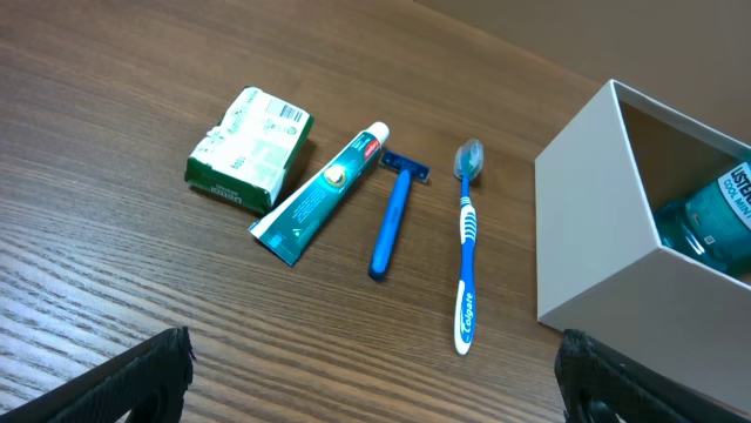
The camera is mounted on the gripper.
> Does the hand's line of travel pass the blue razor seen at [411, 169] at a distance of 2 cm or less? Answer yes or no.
no
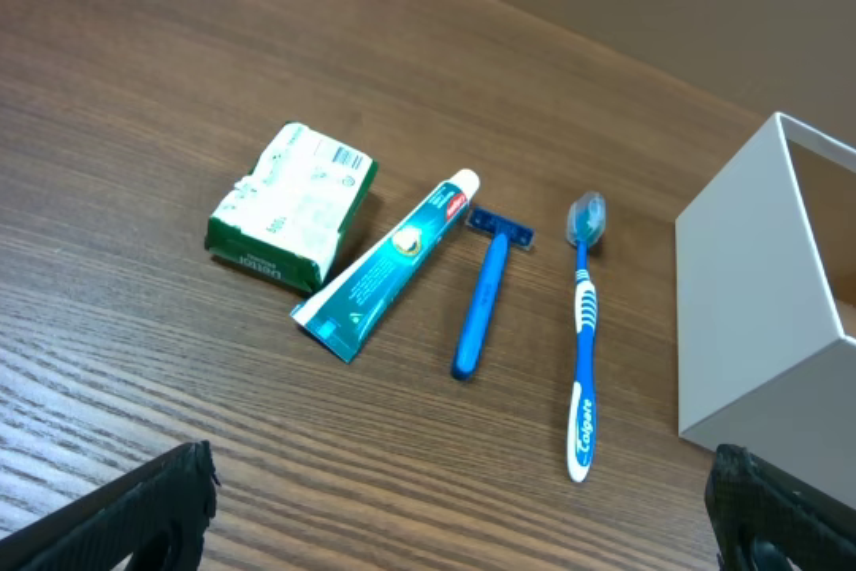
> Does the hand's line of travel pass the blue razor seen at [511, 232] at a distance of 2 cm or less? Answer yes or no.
no
